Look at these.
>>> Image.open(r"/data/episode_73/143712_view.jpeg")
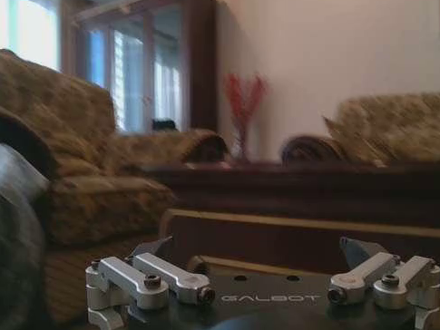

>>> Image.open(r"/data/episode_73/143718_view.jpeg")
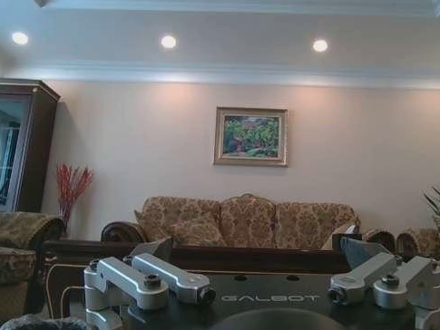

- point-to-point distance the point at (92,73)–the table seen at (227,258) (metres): 3.31
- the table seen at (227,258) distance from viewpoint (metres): 1.56
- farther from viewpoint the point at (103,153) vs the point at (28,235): point at (103,153)
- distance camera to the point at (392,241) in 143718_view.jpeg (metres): 2.59
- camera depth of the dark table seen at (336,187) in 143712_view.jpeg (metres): 0.57
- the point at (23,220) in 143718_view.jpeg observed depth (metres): 2.30
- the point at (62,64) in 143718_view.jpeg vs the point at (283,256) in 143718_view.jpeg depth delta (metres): 2.63
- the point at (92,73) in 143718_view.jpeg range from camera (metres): 4.13
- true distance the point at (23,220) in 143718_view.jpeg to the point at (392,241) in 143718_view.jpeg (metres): 2.55
